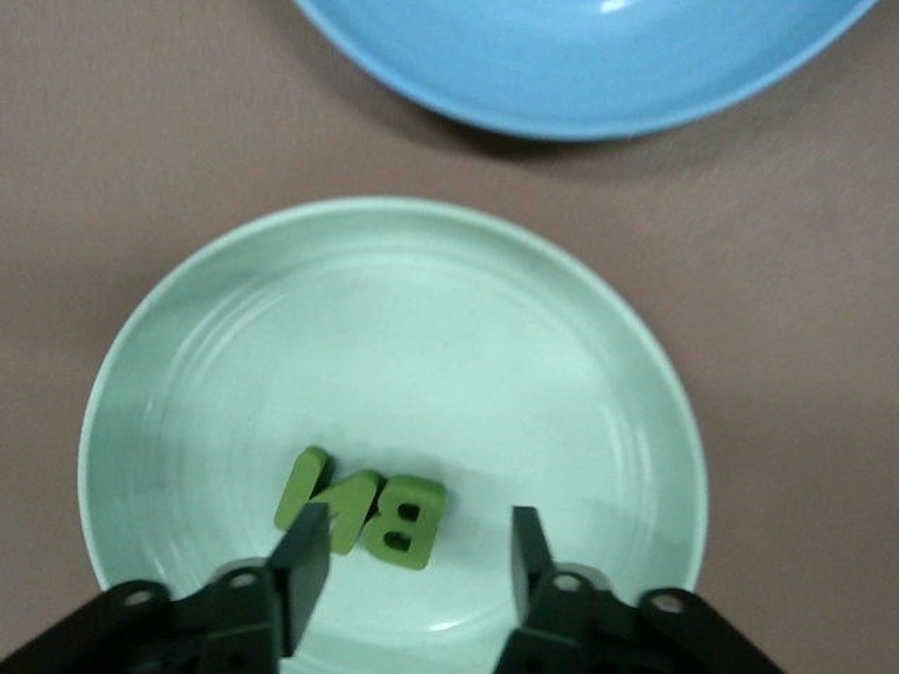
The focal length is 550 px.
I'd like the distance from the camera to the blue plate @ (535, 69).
From the viewpoint of this photo, the blue plate @ (535, 69) is 15.8 cm away.

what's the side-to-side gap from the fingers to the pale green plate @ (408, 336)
Seen from the wrist camera, the pale green plate @ (408, 336) is offset from the fingertips by 0.5 cm left.

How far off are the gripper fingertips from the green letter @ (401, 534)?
The gap from the gripper tips to the green letter @ (401, 534) is around 2.0 cm.

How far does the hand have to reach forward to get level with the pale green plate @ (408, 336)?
Moving straight along its axis, the tool tip reaches the level of the pale green plate @ (408, 336) after 1.8 cm.

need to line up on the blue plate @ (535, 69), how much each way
The sideways and vertical offset from the gripper's axis to the blue plate @ (535, 69) is 3.4 cm right and 14.2 cm up.

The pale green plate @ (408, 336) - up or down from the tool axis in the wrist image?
From the wrist cam's viewpoint, getting the tool on the pale green plate @ (408, 336) means going up.

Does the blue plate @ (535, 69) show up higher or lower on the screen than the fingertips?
In the picture, the blue plate @ (535, 69) appears higher than the fingertips.

